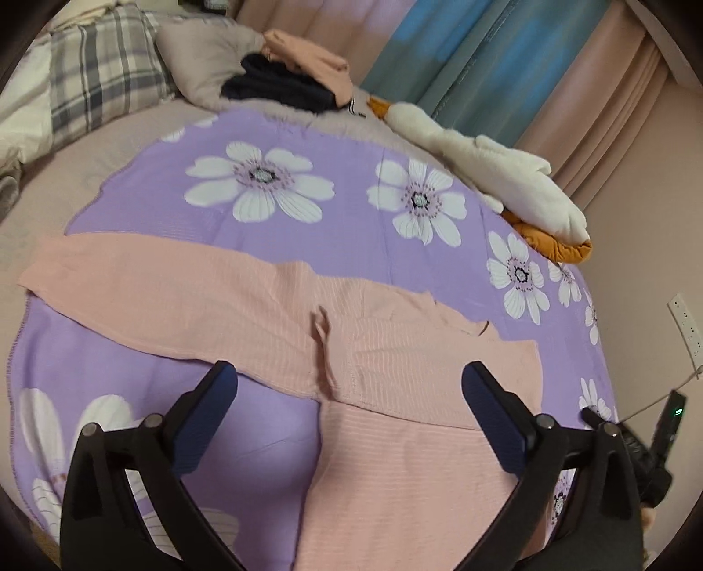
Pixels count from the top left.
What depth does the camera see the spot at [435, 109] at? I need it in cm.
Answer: 106.3
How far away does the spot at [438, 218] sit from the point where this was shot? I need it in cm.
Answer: 53.3
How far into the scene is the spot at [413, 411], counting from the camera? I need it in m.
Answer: 0.245
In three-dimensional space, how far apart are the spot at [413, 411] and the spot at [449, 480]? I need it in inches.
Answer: 3.4
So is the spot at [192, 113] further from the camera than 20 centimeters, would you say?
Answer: Yes.
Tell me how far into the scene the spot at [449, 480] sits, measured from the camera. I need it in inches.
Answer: 8.1
